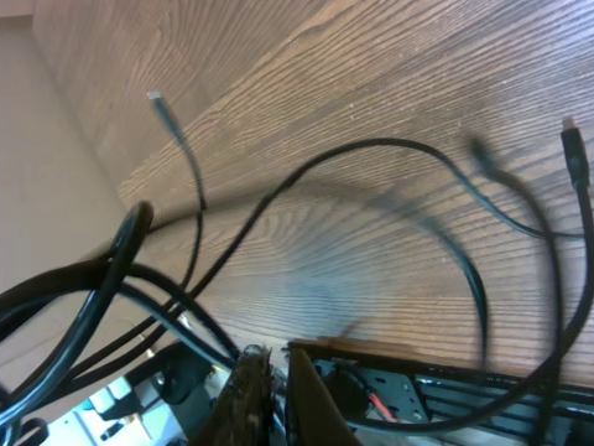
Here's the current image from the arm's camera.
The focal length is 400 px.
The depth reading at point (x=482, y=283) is 35 centimeters.
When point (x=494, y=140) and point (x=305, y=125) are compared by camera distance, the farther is point (x=305, y=125).
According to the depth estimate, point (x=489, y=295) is 35 centimeters from the camera.
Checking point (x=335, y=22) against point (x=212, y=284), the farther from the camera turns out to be point (x=212, y=284).
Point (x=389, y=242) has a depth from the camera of 40 centimeters.
